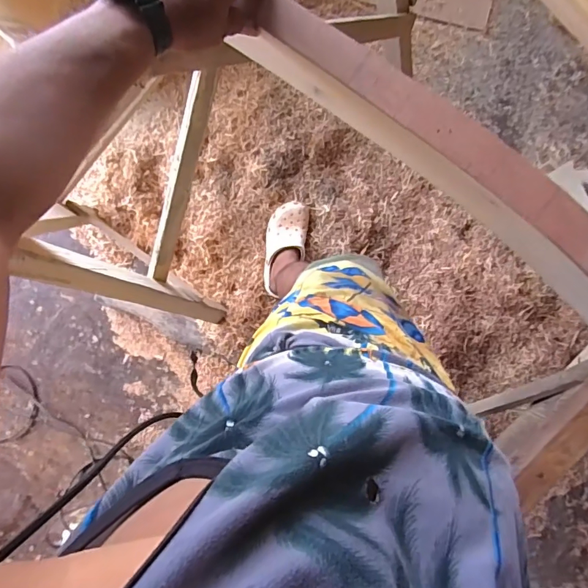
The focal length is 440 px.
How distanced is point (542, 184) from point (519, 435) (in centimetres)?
39.0

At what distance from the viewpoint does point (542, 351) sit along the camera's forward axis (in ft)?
4.620

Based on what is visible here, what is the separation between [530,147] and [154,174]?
1.277 meters

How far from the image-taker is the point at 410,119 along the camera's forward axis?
0.483 m

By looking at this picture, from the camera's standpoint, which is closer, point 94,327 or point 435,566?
point 435,566

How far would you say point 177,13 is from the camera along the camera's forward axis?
15.97 inches

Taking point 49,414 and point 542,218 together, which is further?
point 49,414

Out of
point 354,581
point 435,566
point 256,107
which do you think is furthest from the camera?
point 256,107

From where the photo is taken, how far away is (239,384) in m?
0.356

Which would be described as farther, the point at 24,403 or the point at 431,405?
the point at 24,403

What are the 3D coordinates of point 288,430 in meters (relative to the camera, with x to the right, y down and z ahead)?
(-0.002, 0.069, 0.224)

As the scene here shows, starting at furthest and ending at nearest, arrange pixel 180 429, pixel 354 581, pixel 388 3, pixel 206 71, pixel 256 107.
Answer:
pixel 256 107, pixel 388 3, pixel 206 71, pixel 180 429, pixel 354 581

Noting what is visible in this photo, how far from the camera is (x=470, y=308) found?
4.547ft

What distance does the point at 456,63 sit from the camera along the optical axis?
1.453 metres

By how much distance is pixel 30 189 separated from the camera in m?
0.301

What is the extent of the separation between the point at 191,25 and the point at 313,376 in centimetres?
34.8

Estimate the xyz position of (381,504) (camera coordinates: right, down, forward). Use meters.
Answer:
(0.049, 0.115, 0.238)

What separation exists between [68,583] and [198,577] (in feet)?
0.118

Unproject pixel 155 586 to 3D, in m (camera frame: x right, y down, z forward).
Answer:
(-0.037, 0.080, 0.123)

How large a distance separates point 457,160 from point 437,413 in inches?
11.43

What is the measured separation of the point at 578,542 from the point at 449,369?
30.34 inches

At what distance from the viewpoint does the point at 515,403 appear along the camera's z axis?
2.350 feet

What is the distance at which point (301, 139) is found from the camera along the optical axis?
1421 mm
